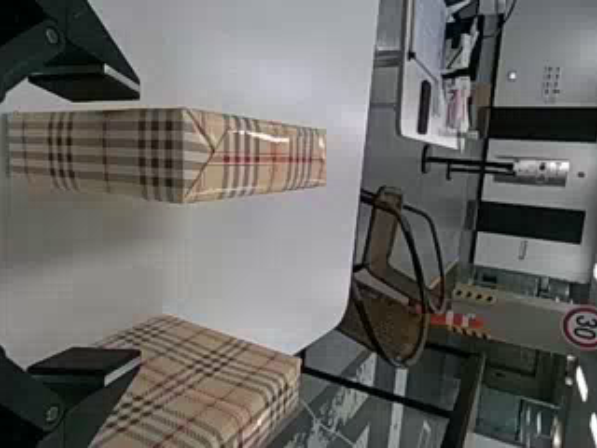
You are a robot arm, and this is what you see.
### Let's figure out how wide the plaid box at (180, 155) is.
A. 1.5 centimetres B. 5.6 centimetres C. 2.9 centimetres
C

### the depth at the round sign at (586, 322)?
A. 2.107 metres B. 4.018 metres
B

